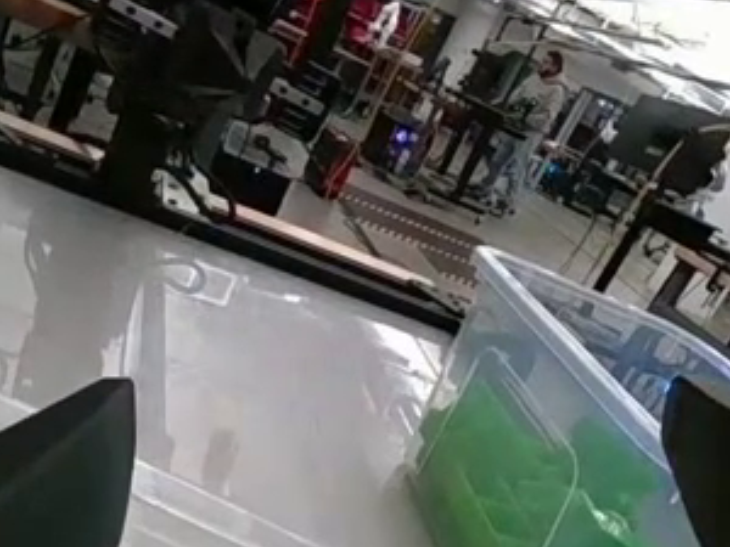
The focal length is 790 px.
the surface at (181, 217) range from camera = 73.0 cm
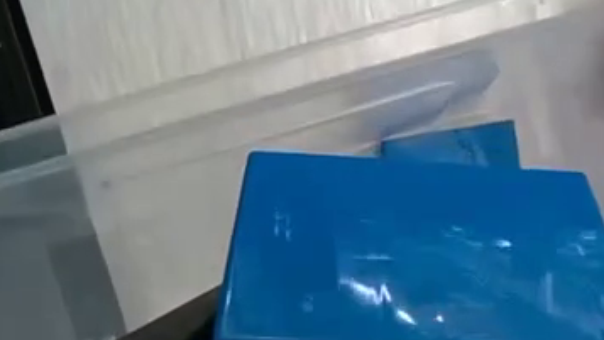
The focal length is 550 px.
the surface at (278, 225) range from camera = 8.8 cm
